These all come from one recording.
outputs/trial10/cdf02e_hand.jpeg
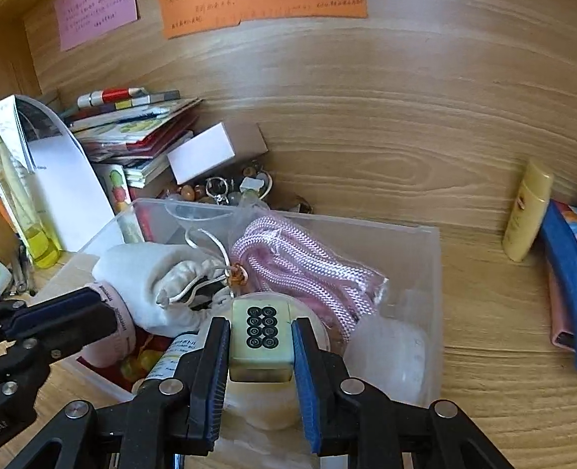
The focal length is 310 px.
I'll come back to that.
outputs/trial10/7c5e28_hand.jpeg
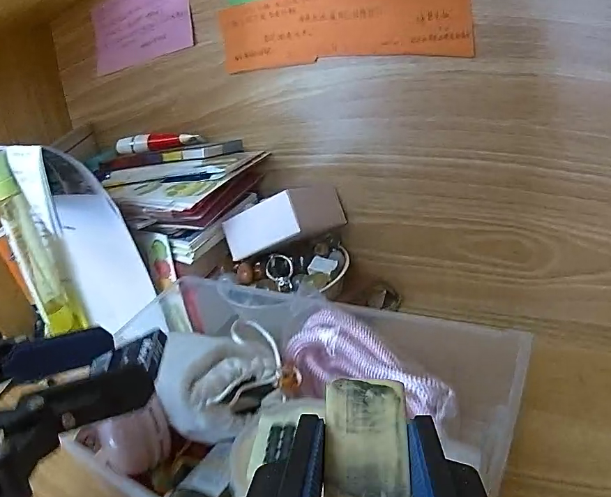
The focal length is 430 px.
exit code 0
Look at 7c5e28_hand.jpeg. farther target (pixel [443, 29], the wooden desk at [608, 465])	pixel [443, 29]
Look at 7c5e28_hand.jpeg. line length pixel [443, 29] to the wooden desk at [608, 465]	311 millimetres
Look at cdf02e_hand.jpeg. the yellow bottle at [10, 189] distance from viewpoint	249 millimetres
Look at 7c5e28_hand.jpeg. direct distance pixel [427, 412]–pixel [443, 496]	120 millimetres
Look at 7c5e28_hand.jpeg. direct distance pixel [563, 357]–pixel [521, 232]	104 millimetres
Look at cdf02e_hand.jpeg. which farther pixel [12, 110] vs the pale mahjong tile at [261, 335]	pixel [12, 110]
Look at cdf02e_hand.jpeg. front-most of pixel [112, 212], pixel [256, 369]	pixel [256, 369]
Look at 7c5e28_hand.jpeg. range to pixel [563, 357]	282 millimetres
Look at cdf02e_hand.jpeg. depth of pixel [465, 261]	276 millimetres
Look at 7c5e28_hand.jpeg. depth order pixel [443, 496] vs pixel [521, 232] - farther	pixel [521, 232]
